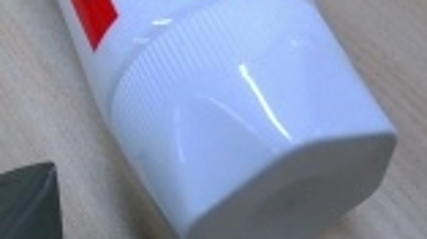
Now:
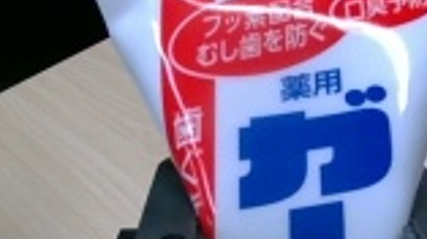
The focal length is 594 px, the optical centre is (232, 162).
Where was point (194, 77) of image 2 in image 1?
out of view
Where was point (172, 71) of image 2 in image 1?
moved
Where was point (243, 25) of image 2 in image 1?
out of view
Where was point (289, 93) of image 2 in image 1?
out of view
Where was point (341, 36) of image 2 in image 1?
out of view
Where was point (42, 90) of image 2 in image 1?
out of view
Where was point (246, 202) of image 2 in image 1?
moved
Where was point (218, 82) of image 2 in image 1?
out of view
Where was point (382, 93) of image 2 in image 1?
out of view
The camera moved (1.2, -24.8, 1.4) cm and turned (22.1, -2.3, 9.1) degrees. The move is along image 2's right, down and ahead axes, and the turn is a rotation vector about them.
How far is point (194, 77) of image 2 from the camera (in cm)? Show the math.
Match in image 1: out of view, so can't triangulate
Estimated depth ~ 7.6 cm
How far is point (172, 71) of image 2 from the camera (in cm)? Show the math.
Match in image 1: it moved, so can't triangulate
Estimated depth ~ 7.7 cm
